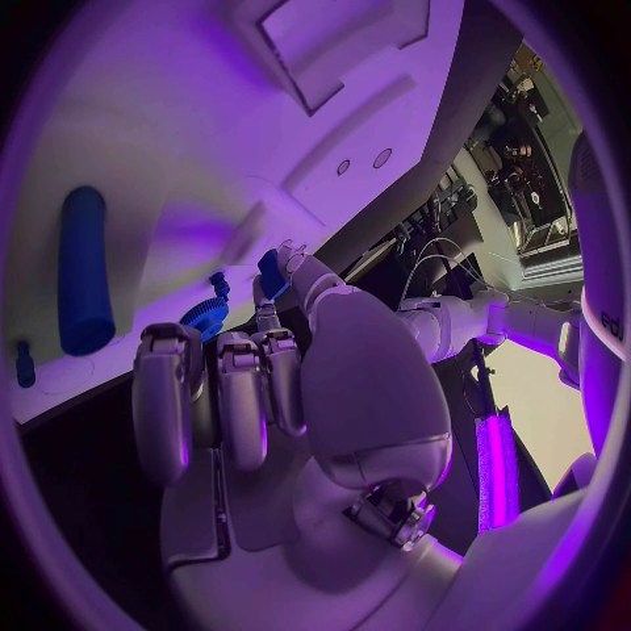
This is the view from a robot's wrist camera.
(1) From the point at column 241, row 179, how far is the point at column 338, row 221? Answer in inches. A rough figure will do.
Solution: 6
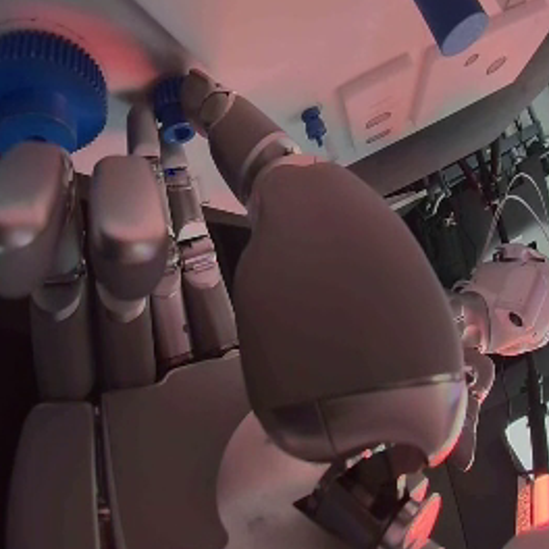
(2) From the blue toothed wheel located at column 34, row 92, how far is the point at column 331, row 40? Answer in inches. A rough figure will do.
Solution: 5
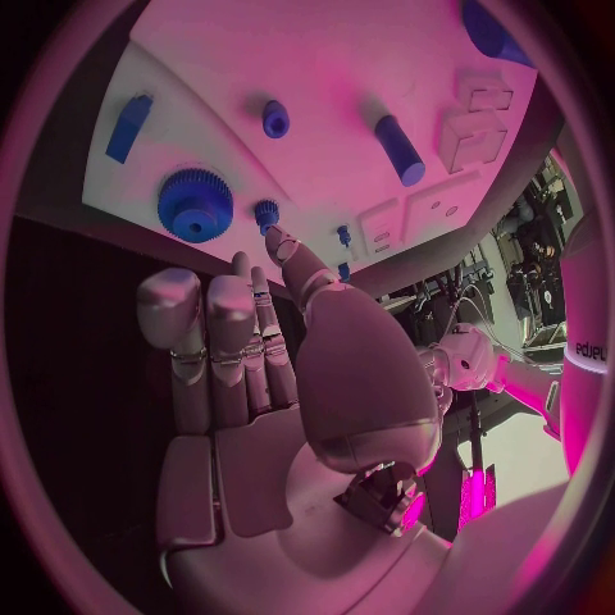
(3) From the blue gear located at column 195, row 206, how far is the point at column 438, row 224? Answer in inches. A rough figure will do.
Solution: 13
